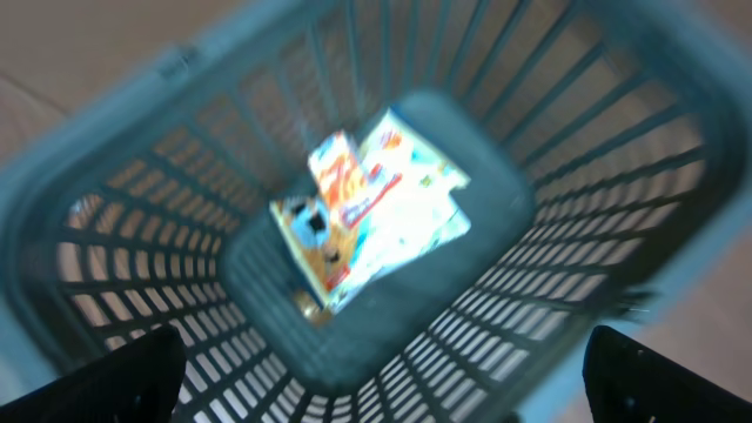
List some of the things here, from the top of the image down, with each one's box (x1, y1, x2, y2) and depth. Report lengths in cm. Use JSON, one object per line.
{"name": "gray plastic basket", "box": [0, 0, 752, 422], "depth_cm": 34.5}
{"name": "colorful plastic wrapper", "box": [270, 110, 471, 314], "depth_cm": 44.3}

